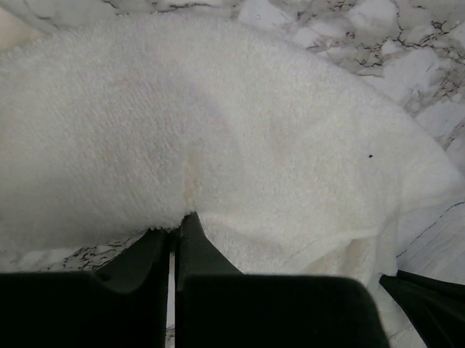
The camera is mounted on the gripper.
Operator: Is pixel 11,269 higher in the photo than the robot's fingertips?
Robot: no
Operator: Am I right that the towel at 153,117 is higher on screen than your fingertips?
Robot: yes
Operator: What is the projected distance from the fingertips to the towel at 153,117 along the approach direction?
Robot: ~0.027m
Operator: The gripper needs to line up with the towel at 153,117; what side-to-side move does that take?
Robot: left 0.009m
